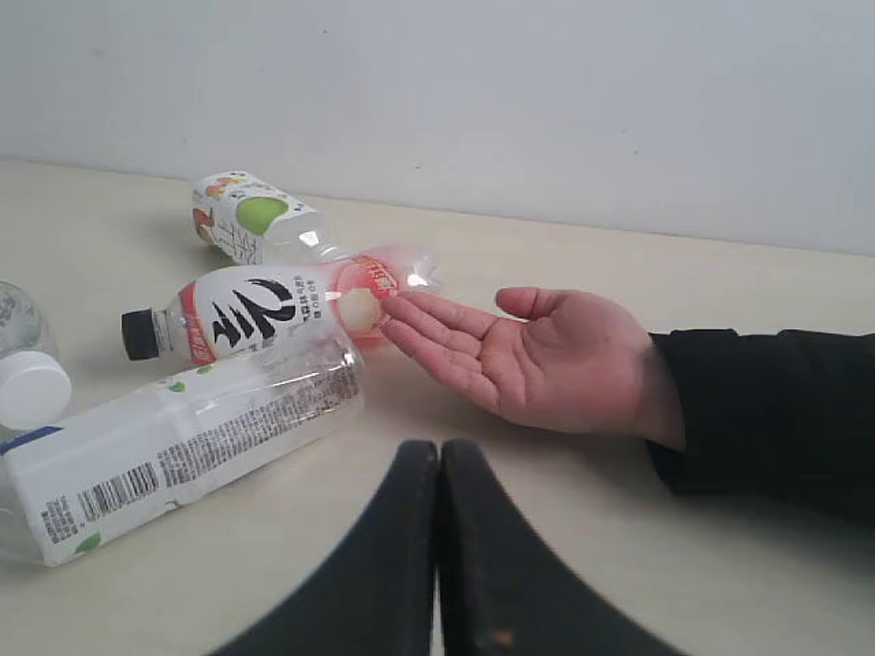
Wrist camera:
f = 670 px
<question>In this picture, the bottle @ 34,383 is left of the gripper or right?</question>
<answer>Going by the photo, left.</answer>
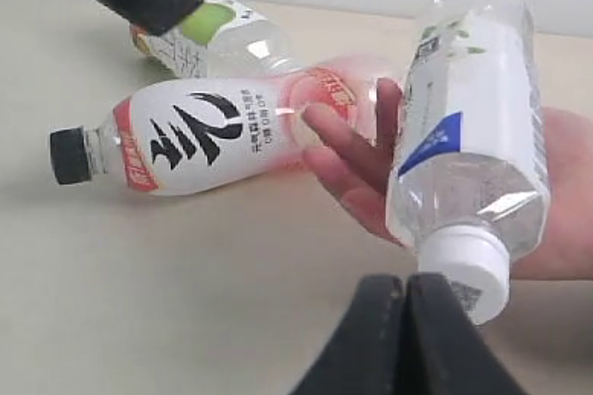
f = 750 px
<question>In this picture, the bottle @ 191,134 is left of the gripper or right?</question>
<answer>Going by the photo, left.</answer>
